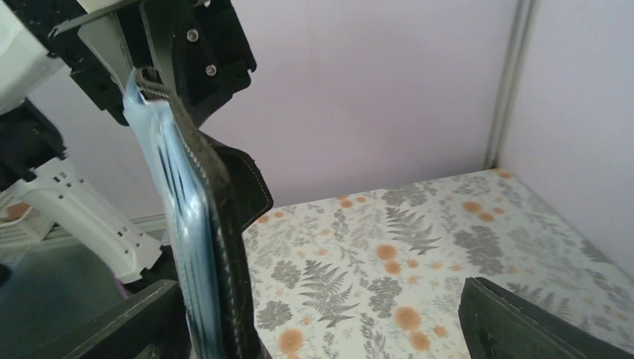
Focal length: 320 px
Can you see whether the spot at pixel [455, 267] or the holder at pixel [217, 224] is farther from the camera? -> the spot at pixel [455, 267]
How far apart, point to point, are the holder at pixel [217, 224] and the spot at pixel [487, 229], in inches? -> about 27.9 inches
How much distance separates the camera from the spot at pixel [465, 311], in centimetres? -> about 9.7 centimetres
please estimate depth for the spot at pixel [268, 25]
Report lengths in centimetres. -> about 60.5 centimetres
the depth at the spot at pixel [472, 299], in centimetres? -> about 9.2 centimetres
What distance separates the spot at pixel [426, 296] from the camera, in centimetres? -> about 55.9 centimetres
